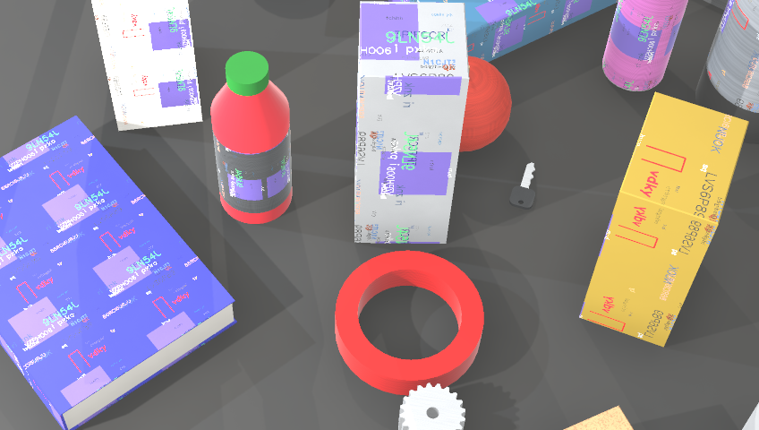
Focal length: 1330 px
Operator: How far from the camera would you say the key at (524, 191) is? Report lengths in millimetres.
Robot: 1062 millimetres
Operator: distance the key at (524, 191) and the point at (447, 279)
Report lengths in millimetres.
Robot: 118 millimetres
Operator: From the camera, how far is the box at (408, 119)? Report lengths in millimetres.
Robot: 904 millimetres
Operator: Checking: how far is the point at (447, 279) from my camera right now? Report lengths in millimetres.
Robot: 989 millimetres
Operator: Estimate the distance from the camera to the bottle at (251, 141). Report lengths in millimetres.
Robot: 951 millimetres
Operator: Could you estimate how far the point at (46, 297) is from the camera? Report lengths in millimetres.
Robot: 959 millimetres
